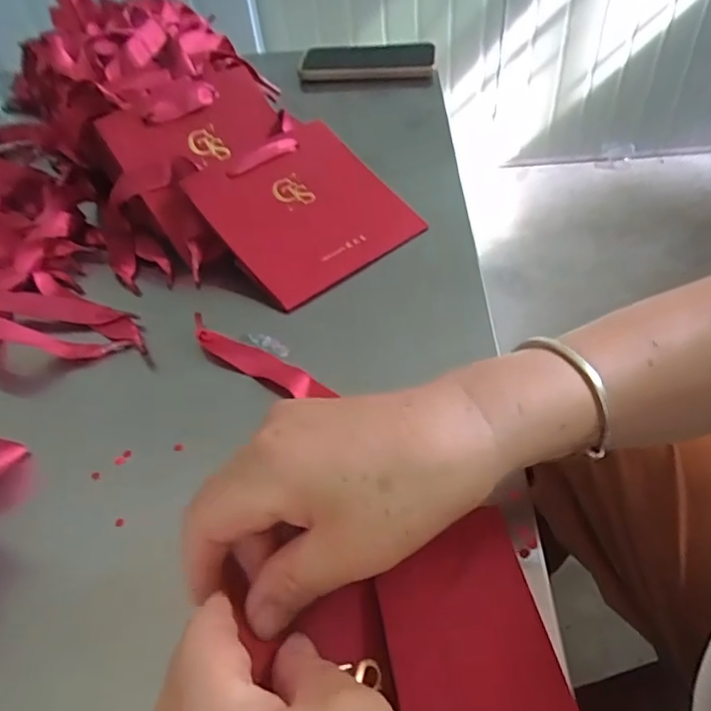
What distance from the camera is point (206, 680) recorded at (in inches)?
6.17

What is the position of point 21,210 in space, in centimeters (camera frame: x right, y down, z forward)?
(-28.4, -12.4, 48.7)

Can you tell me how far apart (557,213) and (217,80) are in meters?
1.650

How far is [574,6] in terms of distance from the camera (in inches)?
69.64

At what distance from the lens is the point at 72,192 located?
1.609ft

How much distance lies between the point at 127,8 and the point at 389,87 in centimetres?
28.3

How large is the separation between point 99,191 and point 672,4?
2.034 metres

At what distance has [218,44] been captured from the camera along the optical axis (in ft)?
1.801

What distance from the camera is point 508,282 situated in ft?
5.339

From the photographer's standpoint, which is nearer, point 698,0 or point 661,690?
point 661,690

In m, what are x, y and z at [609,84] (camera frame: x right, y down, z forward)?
(0.866, -0.923, 1.915)

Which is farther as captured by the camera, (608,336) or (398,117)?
(398,117)

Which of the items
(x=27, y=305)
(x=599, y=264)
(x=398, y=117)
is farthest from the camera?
(x=599, y=264)

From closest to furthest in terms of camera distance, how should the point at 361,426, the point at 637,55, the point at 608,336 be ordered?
the point at 361,426
the point at 608,336
the point at 637,55

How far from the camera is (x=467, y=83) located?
1.928 metres

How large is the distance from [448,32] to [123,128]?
2105 millimetres

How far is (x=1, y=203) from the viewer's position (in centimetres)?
48.1

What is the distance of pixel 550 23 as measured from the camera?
175.0 cm

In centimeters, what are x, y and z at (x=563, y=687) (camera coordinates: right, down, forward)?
(8.5, 13.6, 22.9)

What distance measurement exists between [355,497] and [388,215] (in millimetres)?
299

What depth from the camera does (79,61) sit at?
48.5cm

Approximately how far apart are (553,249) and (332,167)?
141.2cm
